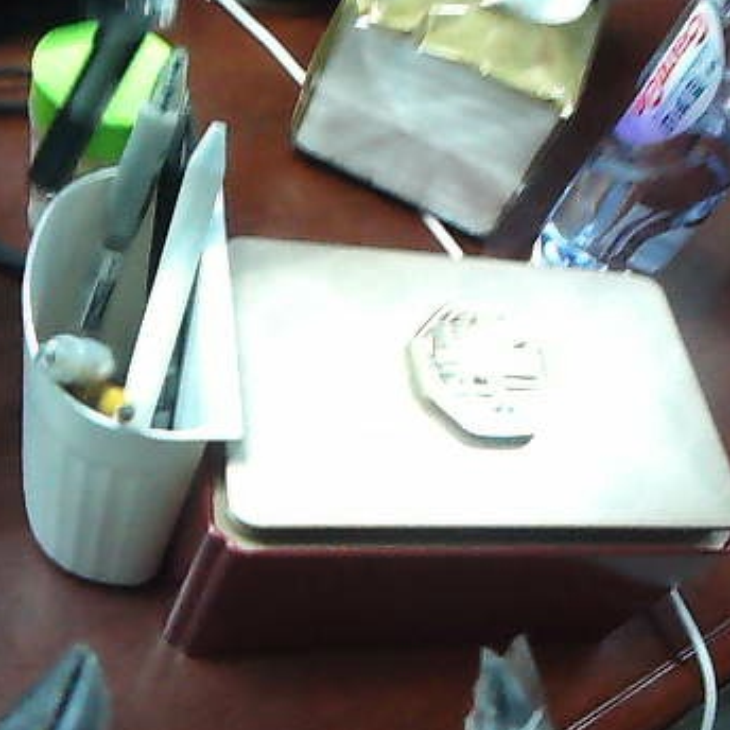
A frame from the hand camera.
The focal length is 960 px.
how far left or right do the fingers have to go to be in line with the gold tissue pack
right 3.7 centimetres

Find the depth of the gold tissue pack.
38.5 centimetres

